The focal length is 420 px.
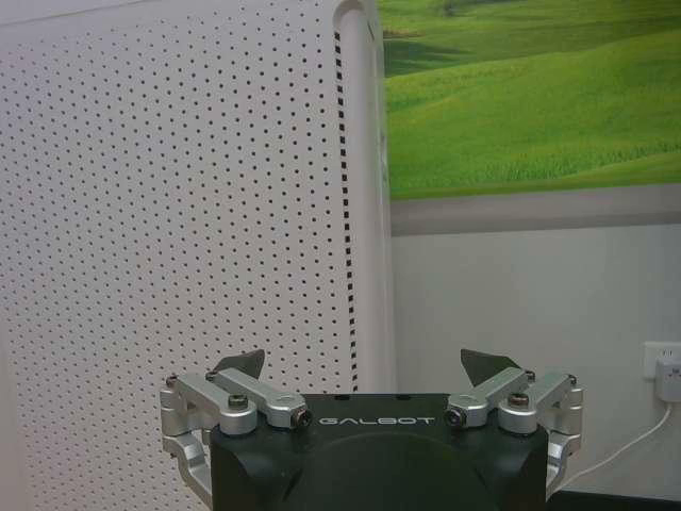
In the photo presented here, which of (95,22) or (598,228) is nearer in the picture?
(95,22)

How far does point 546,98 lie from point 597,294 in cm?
44.0

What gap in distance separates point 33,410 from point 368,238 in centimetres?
55.9

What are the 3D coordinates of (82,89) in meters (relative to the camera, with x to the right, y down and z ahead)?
(-0.321, -0.214, 0.520)

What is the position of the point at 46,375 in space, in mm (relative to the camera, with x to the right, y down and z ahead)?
(-425, 165, 604)

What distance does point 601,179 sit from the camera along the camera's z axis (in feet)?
2.902

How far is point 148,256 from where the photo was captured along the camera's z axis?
0.535 meters

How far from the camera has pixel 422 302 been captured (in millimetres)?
1003

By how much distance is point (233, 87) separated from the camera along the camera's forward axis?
480 millimetres

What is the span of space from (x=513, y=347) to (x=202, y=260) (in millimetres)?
759

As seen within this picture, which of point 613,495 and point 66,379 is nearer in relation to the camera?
point 66,379

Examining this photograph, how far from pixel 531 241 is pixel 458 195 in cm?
19.2

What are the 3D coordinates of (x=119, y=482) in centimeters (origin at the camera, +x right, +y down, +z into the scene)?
(-31.7, 31.9, 60.0)

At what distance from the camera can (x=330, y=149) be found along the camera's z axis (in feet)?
1.539

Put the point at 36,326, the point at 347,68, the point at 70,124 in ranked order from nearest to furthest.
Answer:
the point at 347,68 → the point at 70,124 → the point at 36,326

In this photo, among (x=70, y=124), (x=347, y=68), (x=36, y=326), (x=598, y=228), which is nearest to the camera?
(x=347, y=68)

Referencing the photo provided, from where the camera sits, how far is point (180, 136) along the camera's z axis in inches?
19.74

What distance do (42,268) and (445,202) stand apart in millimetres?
770

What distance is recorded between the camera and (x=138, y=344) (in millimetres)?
558

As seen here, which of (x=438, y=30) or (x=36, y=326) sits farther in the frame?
(x=438, y=30)

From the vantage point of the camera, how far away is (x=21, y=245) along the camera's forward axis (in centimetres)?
57.8

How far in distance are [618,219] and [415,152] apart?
45.8 cm

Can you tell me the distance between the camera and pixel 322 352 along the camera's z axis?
19.77 inches
